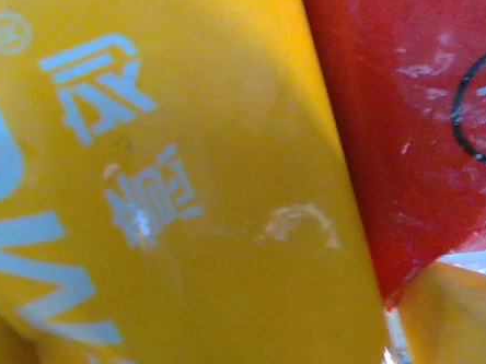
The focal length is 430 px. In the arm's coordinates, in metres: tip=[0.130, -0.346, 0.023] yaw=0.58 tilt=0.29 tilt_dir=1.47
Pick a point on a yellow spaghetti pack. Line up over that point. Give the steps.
Yellow spaghetti pack: at (122, 130)
Where the gripper would land: (228, 283)
Gap right in the picture ≈ -0.019 m
Gap up in the picture ≈ 0.041 m
Picture right, in the arm's axes = (cos(yaw), sin(yaw)) = (cos(0.58), sin(0.58)) = (0.836, 0.548)
Picture up, in the arm's axes = (-sin(yaw), cos(yaw)) = (-0.548, 0.836)
Move = gap right × picture right + gap up × picture up = -0.019 × (0.836, 0.548) + 0.041 × (-0.548, 0.836) = (-0.038, 0.024) m
Goal = tip + move = (0.130, -0.346) + (-0.038, 0.024) = (0.092, -0.322) m
Distance to move = √((-0.038)² + 0.024²) = 0.045 m
Lined up to begin with (within 0.02 m)? 0.045 ≥ 0.02, so no
